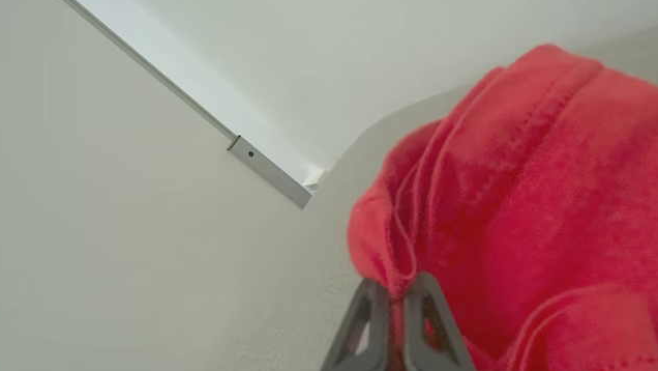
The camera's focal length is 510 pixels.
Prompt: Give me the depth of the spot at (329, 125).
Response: The spot at (329, 125) sits about 97.8cm away.

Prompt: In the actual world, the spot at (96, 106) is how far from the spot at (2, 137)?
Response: approx 15.0cm

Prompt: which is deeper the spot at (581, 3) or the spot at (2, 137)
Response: The more distant is the spot at (2, 137).

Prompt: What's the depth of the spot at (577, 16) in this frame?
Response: Close to 51.9cm.

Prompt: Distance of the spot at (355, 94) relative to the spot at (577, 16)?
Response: I'd say 40.4cm.

